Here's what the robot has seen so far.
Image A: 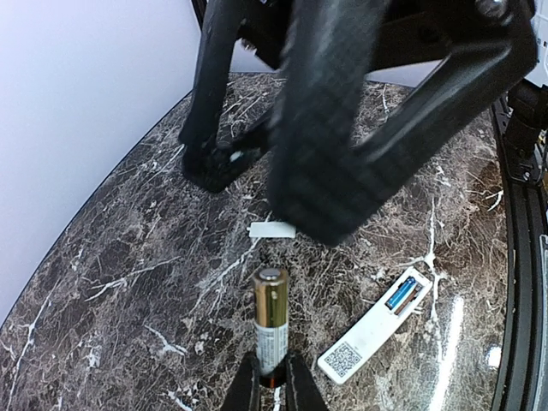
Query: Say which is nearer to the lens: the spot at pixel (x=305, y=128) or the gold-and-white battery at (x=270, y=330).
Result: spot at pixel (x=305, y=128)
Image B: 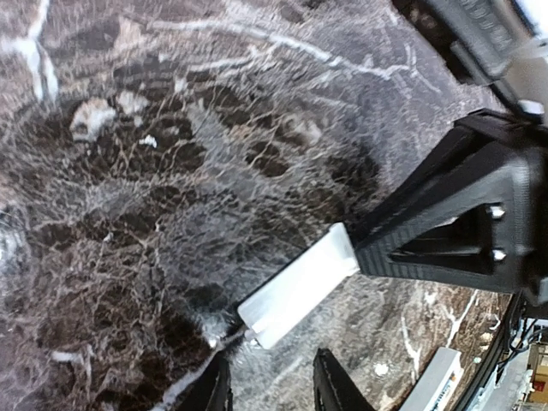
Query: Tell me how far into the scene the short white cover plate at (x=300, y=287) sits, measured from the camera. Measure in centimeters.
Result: 12
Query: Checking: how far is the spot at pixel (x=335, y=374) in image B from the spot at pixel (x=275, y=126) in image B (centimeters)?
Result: 10
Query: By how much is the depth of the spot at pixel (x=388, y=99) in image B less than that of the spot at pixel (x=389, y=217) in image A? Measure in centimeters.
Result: 20
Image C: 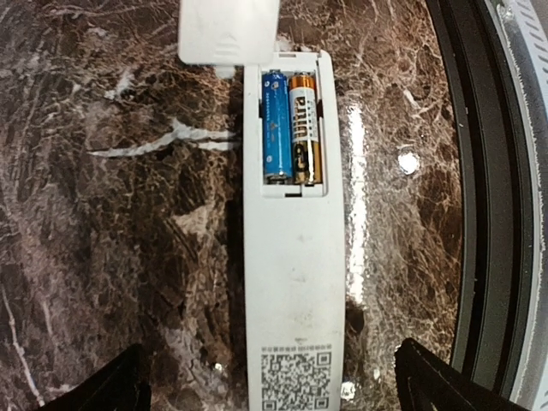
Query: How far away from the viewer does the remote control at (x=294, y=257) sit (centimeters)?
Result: 10
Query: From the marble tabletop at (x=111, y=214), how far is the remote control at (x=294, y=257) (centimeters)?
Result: 8
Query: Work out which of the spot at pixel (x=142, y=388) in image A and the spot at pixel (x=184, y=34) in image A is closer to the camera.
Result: spot at pixel (x=142, y=388) in image A
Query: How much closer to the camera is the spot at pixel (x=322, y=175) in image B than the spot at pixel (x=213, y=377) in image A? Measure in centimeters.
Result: 15
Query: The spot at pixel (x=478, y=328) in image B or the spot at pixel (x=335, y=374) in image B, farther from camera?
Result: spot at pixel (x=478, y=328) in image B
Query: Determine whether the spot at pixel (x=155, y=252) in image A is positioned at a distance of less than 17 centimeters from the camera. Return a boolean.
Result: false
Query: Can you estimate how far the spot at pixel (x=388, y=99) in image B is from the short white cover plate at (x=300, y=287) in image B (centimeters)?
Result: 13
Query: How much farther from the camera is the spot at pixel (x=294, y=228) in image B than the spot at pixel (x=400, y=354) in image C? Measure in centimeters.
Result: 3
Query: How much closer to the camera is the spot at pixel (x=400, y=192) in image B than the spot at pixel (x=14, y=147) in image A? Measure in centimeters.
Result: 25
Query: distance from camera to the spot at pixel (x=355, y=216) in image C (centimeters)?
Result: 12
